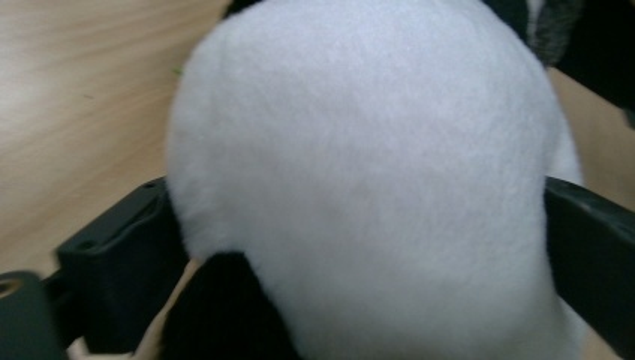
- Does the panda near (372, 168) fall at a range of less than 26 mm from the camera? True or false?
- false
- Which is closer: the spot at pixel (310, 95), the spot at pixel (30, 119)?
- the spot at pixel (310, 95)
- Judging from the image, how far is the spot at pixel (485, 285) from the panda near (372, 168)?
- roughly 31 mm
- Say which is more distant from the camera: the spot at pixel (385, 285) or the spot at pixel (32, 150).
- the spot at pixel (32, 150)
